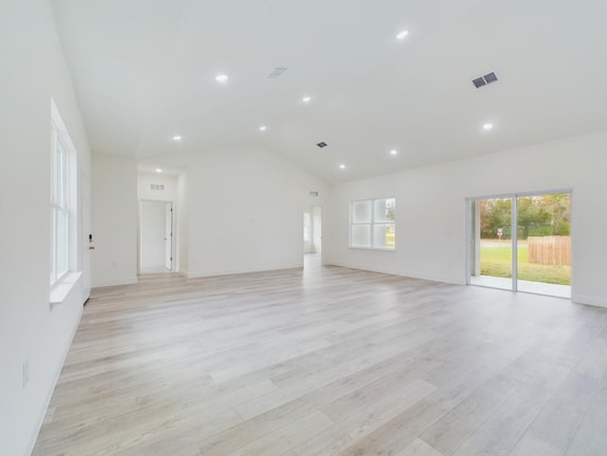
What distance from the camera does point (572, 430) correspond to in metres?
1.71

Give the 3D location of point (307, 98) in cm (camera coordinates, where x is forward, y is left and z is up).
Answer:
(482, -8, 212)

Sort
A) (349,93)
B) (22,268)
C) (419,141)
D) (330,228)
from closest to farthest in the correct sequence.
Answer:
1. (22,268)
2. (349,93)
3. (419,141)
4. (330,228)

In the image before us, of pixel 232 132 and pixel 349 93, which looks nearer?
pixel 349 93

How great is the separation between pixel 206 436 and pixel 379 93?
186 inches

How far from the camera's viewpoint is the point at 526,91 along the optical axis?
3.88 m

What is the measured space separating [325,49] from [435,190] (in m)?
4.36

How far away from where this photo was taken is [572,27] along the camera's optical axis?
9.46 feet

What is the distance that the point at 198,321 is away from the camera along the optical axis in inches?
146

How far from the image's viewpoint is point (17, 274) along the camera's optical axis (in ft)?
4.87

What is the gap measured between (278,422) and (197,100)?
13.1 ft

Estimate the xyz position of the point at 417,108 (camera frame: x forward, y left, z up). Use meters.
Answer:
(4.77, -1.88, 1.97)

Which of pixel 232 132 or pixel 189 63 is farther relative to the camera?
pixel 232 132

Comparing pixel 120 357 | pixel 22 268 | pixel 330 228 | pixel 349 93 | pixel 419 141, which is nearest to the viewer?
pixel 22 268

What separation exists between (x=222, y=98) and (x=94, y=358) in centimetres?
341

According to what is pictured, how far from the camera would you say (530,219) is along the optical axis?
17.0ft

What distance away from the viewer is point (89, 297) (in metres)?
4.96

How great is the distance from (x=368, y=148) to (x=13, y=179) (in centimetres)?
602

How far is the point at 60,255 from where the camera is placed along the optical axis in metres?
3.22

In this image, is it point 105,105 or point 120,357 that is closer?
point 120,357

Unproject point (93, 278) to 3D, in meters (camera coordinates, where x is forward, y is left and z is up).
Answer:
(5.95, 4.09, -0.98)

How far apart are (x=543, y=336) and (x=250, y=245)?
6.27 metres

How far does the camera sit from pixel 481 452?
1.55 metres
